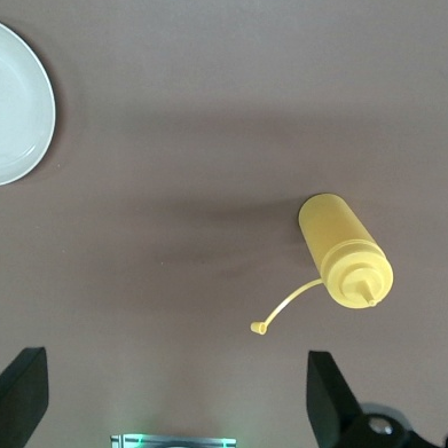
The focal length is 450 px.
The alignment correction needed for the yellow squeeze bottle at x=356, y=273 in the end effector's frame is 0.143 m right and 0.031 m down.
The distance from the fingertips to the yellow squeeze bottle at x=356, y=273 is 0.267 m.
